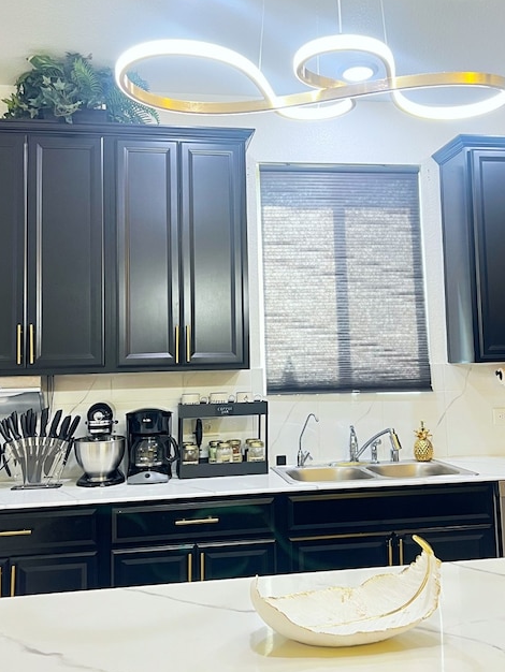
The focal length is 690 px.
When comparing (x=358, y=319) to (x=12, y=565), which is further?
(x=358, y=319)

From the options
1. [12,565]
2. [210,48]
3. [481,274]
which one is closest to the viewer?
[210,48]

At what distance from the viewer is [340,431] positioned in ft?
11.9

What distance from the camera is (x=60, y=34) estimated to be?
2.96m

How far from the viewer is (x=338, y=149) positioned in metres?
3.77

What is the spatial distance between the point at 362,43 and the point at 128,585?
2278 mm

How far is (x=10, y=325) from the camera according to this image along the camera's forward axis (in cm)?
307

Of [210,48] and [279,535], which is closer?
[210,48]

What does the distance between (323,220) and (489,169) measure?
2.94ft

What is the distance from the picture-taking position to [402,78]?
1.41 metres

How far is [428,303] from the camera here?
3761mm

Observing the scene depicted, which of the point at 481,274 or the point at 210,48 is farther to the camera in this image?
the point at 481,274

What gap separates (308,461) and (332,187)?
148cm

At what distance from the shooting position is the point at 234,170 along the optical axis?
328 cm

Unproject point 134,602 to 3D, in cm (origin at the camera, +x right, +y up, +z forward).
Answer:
(-24, -55, 146)

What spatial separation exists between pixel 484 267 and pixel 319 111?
6.37ft

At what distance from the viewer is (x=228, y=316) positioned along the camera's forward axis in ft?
10.6

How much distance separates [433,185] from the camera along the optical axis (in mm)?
3811

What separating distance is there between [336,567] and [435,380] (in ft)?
4.13

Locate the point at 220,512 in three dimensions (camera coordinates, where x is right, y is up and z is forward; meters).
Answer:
(-0.13, -0.73, 2.88)

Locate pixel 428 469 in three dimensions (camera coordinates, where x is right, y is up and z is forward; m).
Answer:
(0.89, -0.68, 3.49)

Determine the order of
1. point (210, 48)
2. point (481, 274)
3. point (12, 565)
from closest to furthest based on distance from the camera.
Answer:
point (210, 48)
point (12, 565)
point (481, 274)

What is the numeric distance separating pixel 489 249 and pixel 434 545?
1468 mm
